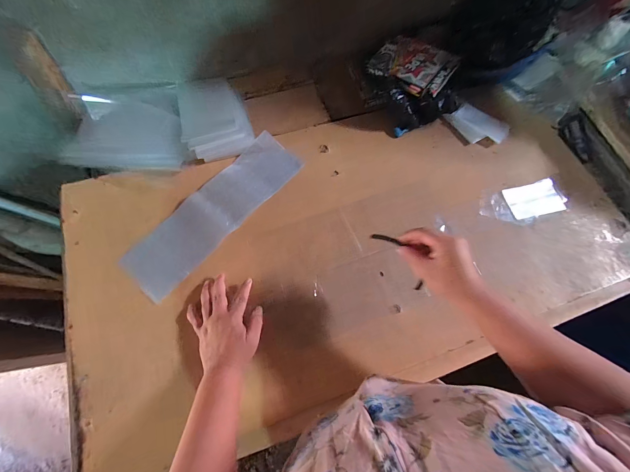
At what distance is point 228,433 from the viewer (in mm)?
338

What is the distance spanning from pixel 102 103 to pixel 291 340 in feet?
1.986

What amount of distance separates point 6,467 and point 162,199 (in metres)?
1.542

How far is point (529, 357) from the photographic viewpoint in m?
0.314

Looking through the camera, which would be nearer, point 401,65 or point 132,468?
point 132,468

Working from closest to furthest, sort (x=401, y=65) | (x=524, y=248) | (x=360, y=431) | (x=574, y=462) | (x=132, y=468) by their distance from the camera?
(x=574, y=462), (x=360, y=431), (x=132, y=468), (x=524, y=248), (x=401, y=65)

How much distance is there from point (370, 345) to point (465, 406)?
227 mm

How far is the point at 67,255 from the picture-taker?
486mm

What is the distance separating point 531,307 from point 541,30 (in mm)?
534

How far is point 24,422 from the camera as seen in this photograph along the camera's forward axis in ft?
4.048

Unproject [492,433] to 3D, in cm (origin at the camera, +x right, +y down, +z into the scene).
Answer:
(13.5, 15.0, 21.5)

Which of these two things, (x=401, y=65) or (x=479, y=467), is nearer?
(x=479, y=467)

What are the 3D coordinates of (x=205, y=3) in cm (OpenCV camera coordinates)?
(-19.9, -42.1, 51.4)

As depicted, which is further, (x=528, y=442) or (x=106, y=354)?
(x=106, y=354)

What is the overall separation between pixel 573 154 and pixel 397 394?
2.149 ft

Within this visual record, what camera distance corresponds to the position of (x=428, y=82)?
57.5 cm

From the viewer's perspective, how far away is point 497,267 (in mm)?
516

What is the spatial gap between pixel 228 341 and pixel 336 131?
46.6 cm

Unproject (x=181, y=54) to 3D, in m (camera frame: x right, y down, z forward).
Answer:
(-0.273, -0.369, 0.578)

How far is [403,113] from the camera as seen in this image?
599 mm

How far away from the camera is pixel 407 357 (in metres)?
0.455

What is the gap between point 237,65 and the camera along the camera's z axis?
61.2 centimetres

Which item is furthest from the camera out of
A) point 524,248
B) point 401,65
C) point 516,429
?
point 401,65
